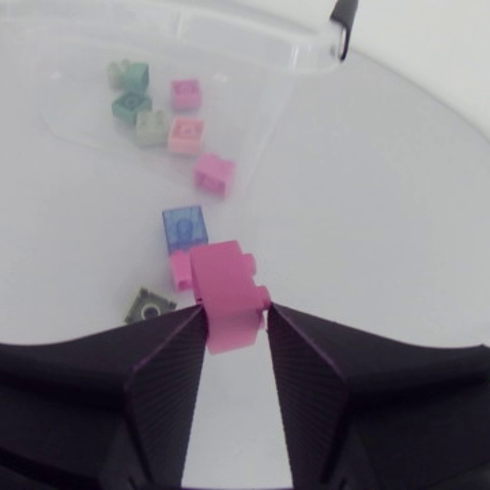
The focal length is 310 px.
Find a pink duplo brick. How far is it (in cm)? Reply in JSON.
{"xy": [234, 300], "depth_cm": 10.1}
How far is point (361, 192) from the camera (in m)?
0.312
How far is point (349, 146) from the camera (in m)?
0.344
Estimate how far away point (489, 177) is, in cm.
38.7
